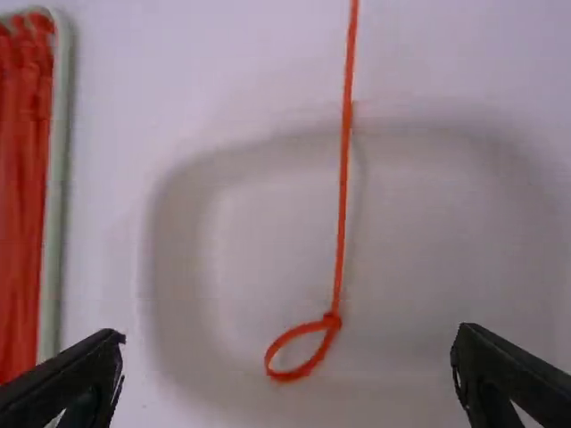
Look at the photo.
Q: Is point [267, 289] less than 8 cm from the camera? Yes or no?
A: no
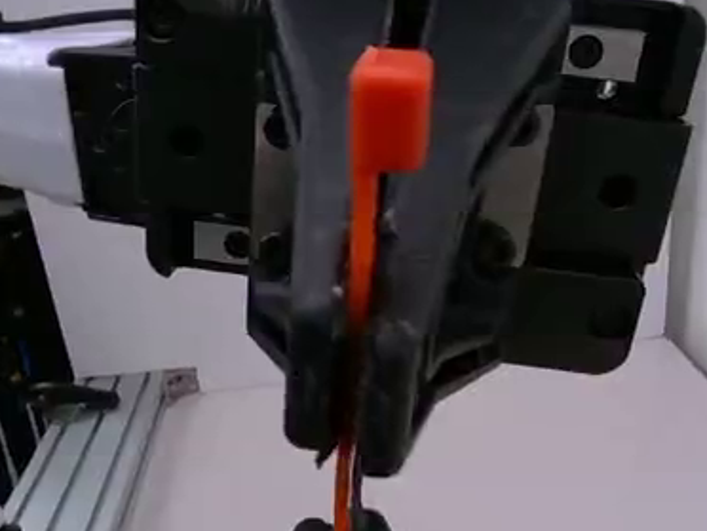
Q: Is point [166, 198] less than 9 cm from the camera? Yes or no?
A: no
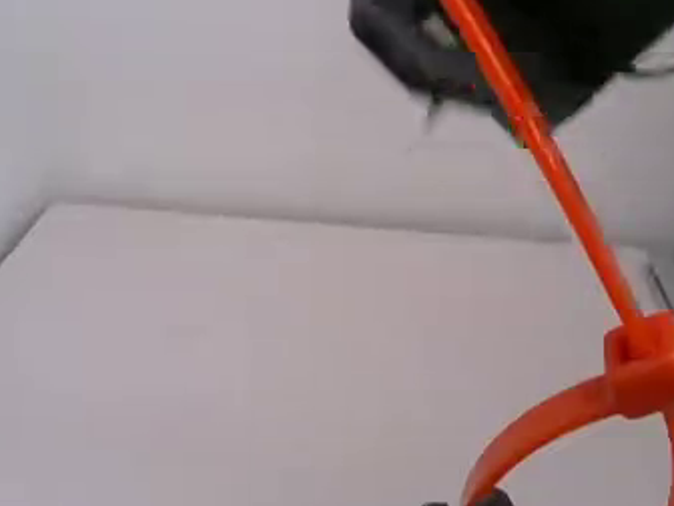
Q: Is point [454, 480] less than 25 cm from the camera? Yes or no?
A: no
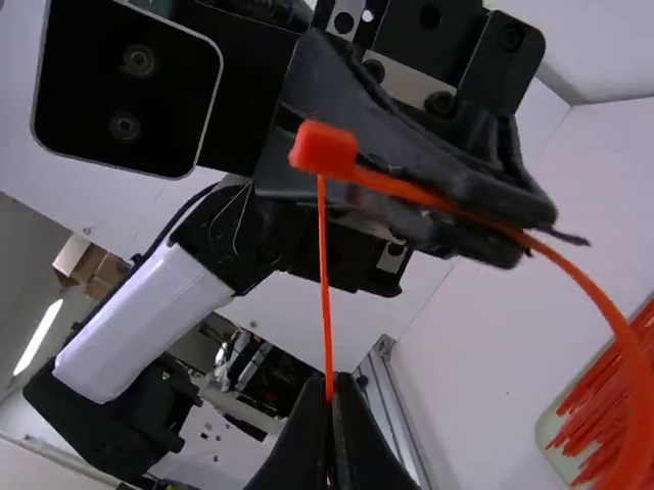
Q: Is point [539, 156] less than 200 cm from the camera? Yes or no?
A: yes
